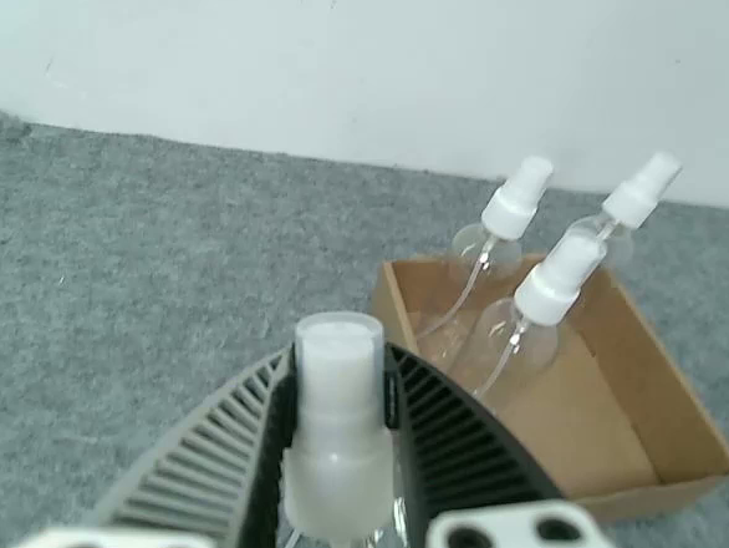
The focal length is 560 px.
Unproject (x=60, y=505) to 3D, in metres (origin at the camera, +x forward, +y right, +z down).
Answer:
(0.269, -0.144, 0.109)

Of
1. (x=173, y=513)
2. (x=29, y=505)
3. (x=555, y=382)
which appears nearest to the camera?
(x=173, y=513)

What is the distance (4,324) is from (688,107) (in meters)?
0.529

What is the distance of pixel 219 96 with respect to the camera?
18.03 inches

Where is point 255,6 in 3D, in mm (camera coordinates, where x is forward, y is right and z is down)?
(406, -78, -192)

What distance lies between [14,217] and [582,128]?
448mm

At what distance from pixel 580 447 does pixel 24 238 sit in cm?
37.7

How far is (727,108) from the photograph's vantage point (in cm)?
46.7

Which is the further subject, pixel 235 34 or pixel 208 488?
pixel 235 34

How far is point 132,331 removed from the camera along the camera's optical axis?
341mm

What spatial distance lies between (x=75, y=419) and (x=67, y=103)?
0.279m

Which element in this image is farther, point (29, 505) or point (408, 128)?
point (408, 128)

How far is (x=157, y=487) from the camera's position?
86mm

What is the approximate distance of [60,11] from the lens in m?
0.408

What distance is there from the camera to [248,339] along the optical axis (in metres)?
0.348

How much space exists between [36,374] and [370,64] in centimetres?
31.5

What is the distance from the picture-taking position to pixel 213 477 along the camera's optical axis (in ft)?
0.287

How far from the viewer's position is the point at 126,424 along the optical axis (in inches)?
11.94

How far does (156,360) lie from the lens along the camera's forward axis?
332mm

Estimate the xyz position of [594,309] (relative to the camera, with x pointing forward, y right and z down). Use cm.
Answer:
(38.5, 15.9, 2.4)

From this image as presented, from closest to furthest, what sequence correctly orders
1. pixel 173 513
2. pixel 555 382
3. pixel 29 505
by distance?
pixel 173 513, pixel 29 505, pixel 555 382

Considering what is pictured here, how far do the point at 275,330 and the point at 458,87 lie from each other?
25.1cm
